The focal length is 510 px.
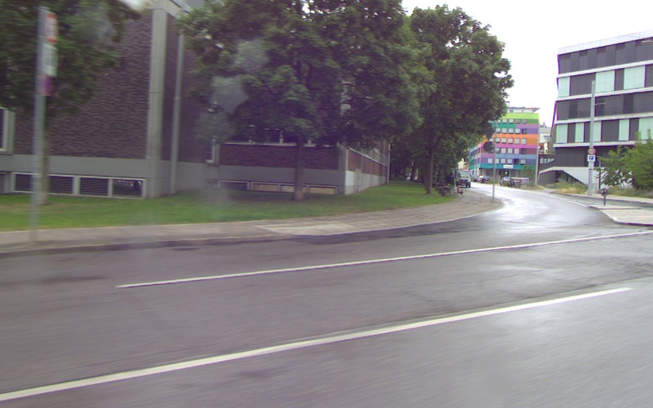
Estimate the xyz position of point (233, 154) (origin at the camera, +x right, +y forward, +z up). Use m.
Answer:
(-5.15, 27.72, 2.64)

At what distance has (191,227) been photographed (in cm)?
1238

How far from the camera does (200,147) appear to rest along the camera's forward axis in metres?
25.8

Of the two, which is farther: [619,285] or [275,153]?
[275,153]

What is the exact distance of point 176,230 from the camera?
1167 cm

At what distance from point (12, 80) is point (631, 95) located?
81305 mm

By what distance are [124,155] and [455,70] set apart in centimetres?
1703

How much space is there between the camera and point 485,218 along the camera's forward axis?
18073 mm

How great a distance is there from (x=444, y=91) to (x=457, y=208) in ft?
30.6

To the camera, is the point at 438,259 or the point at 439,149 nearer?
the point at 438,259

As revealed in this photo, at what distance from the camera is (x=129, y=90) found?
68.7 feet

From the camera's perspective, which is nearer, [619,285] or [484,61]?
[619,285]

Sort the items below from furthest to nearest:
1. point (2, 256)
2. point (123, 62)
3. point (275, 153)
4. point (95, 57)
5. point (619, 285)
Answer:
point (275, 153)
point (123, 62)
point (95, 57)
point (2, 256)
point (619, 285)

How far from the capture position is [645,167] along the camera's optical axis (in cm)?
4610

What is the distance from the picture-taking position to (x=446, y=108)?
94.9 ft

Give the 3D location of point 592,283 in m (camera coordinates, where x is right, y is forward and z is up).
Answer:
(3.77, 7.66, -1.08)

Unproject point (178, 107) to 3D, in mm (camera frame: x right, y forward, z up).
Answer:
(-6851, 22909, 4271)

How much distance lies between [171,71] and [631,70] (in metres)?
74.1

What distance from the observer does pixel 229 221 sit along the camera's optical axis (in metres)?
13.9

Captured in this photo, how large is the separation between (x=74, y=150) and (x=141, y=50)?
518 centimetres

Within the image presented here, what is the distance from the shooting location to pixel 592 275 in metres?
8.25

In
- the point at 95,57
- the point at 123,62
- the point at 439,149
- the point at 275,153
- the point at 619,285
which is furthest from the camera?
the point at 439,149

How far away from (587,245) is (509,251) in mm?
2476
